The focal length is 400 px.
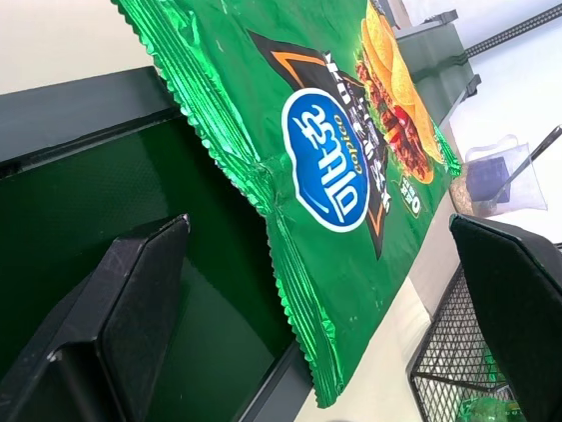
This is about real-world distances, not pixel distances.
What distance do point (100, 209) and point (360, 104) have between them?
113mm

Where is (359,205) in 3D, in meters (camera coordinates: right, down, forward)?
(0.029, -0.002, 0.142)

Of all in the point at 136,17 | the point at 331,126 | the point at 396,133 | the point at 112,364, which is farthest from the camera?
the point at 396,133

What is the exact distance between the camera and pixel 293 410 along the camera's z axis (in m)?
0.121

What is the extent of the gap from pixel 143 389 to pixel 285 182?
0.064m

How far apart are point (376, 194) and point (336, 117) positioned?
3.6 centimetres

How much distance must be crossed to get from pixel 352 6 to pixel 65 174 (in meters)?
0.153

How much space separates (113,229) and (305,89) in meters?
0.075

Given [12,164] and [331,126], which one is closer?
[12,164]

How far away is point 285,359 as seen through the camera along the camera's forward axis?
0.121 metres

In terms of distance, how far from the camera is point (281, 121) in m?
0.117

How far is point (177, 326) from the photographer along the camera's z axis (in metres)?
0.100

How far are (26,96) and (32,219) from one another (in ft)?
0.088

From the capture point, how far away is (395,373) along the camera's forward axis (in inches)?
12.53

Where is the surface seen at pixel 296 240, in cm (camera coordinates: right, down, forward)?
(0.5, 0.8, 11.4)

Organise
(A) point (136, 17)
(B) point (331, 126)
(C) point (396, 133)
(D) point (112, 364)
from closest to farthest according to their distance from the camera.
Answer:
(D) point (112, 364) → (A) point (136, 17) → (B) point (331, 126) → (C) point (396, 133)

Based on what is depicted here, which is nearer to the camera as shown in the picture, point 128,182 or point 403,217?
point 128,182

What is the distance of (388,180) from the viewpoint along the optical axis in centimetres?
17.0

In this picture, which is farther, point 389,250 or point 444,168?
point 444,168

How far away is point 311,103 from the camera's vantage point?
0.131 metres

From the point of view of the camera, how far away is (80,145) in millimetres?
93

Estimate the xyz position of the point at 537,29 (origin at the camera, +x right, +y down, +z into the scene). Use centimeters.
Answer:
(43.7, -31.0, 65.1)

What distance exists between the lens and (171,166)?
10.8 centimetres
